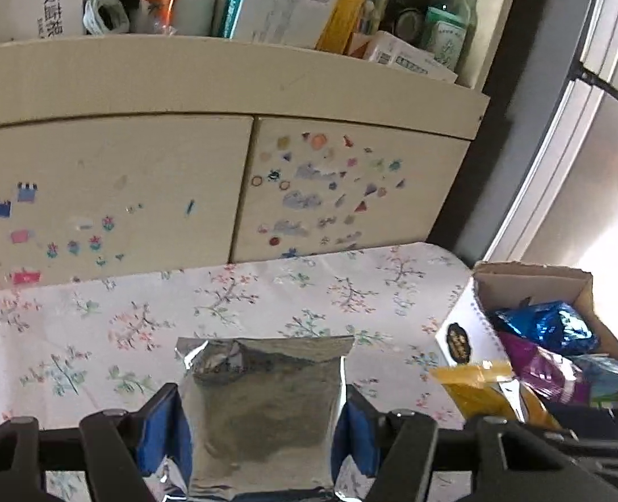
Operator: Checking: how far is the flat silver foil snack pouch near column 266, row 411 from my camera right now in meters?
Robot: approx. 0.114 metres
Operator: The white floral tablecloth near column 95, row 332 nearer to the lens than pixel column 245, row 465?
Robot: no
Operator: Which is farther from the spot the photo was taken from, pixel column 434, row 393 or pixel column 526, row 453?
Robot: pixel column 434, row 393
